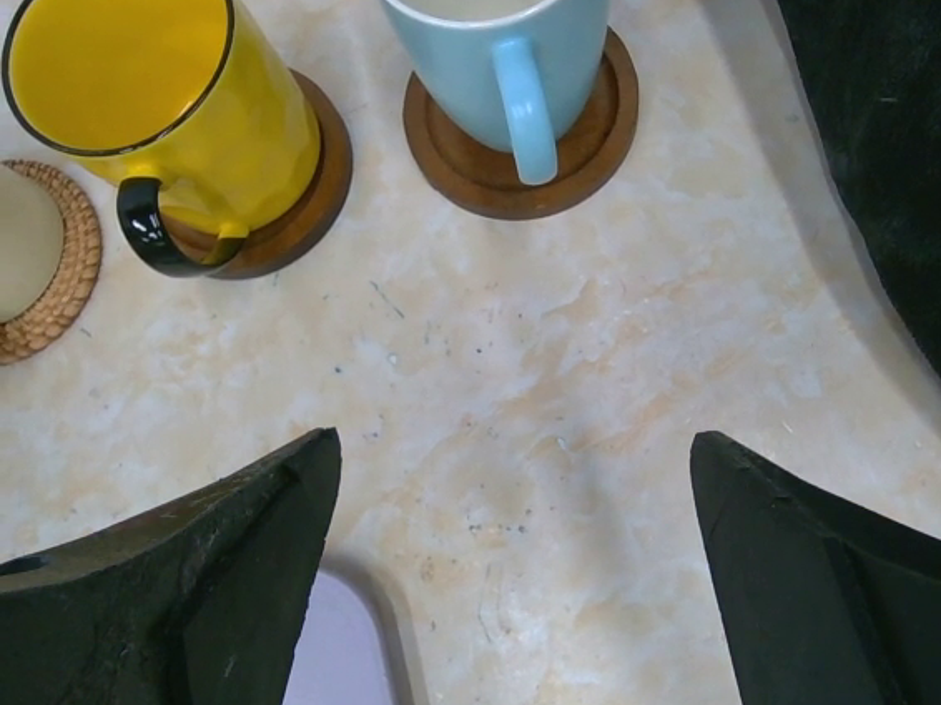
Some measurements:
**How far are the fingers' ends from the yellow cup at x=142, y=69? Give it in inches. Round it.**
Roughly 10 inches

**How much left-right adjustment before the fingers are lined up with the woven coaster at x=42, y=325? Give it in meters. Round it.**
Left: 0.23 meters

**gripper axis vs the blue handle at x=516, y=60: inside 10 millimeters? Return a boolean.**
False

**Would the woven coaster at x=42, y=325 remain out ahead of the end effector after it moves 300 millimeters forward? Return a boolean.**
False

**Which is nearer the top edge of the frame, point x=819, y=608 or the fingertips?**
The fingertips

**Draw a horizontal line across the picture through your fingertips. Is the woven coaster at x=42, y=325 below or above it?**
Above

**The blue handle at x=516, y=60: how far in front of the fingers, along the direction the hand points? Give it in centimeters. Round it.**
Roughly 12 centimeters

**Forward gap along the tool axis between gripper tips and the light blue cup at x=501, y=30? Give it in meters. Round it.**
Roughly 0.12 meters

